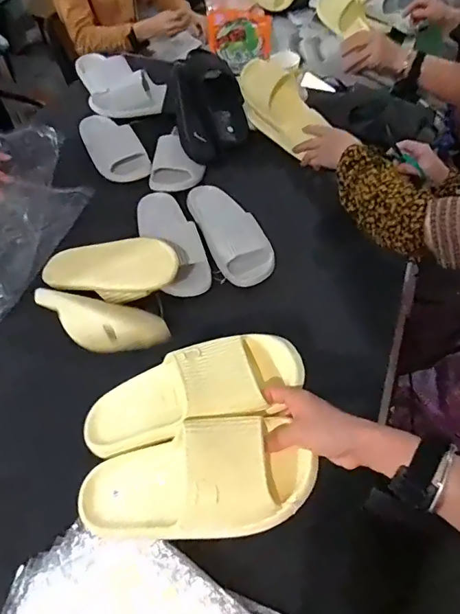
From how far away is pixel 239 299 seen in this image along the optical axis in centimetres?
80.4

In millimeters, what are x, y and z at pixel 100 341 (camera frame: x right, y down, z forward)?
(-175, 47, 614)

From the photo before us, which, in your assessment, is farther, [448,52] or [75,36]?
[448,52]

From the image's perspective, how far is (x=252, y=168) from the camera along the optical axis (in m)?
0.968

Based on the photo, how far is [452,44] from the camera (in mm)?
1717

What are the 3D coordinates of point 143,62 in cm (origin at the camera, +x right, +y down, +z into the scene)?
(-22.7, -63.8, 118.7)

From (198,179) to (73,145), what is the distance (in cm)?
32.9

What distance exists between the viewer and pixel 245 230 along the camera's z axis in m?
0.854

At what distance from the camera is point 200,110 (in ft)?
3.342

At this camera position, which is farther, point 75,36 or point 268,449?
point 75,36

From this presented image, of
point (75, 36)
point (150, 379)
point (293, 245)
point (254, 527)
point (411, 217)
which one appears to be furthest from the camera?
point (75, 36)

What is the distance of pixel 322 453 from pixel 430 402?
548mm

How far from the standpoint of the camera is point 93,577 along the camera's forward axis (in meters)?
0.492

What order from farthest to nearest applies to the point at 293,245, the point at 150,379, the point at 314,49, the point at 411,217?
the point at 314,49 > the point at 293,245 > the point at 411,217 > the point at 150,379

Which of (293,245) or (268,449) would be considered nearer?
(268,449)

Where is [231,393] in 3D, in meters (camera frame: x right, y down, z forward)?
(0.002, 0.091, 0.477)

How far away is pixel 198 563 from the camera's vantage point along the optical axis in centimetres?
50.2

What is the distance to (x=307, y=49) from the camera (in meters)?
1.181

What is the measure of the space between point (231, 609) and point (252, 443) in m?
0.198

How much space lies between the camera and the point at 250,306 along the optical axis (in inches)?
31.99

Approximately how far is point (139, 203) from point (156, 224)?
8.2 centimetres

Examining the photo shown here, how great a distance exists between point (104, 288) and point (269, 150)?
527mm

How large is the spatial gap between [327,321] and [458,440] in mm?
359
